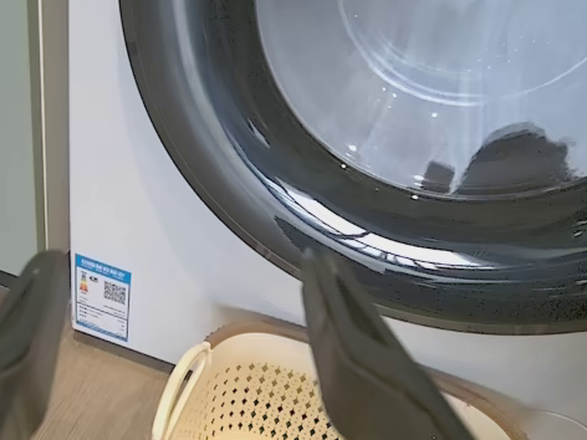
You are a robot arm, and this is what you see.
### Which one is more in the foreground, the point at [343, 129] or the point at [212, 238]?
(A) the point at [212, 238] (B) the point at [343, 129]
(B)

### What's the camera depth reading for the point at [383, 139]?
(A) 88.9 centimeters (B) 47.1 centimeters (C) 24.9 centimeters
(B)

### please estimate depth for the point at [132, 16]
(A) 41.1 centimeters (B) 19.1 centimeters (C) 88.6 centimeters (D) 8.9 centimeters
(A)

